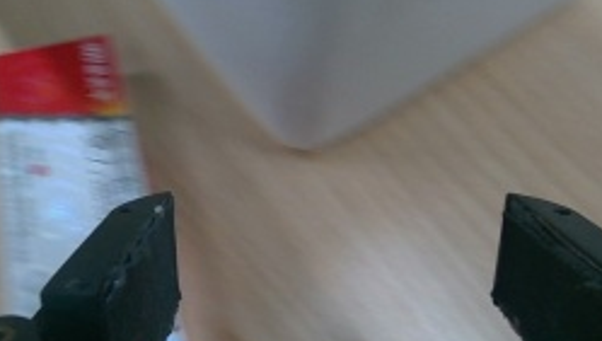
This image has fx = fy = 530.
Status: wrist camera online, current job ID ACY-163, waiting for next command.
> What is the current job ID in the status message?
ACY-163
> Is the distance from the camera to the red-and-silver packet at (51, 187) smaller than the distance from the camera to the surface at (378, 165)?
yep
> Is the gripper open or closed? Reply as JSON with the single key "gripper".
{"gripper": "open"}
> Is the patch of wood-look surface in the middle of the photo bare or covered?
The patch of wood-look surface in the middle is bare.
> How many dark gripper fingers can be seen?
Two dark gripper fingers can be seen.
